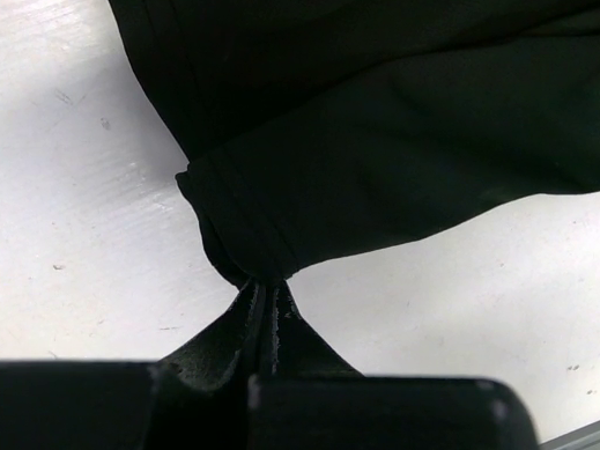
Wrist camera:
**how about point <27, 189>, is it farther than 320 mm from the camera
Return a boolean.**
False

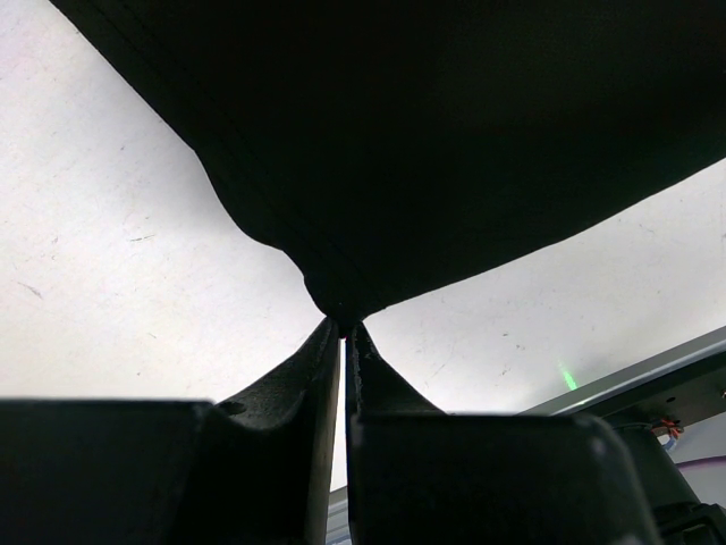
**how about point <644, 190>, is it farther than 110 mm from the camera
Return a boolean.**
True

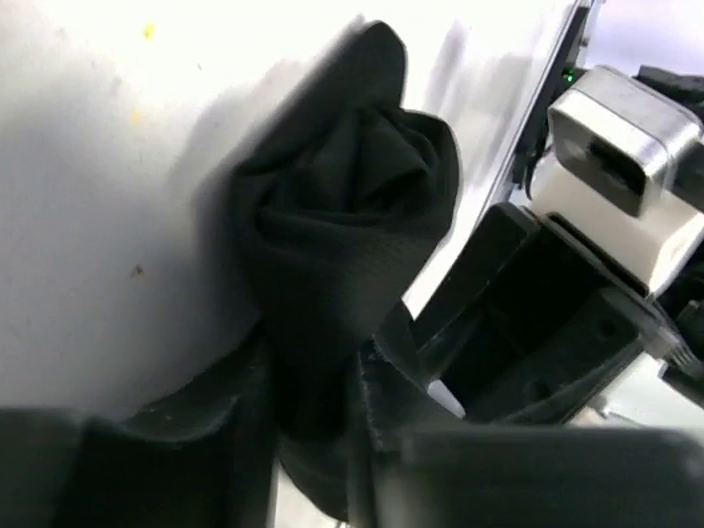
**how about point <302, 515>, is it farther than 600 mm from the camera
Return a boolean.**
False

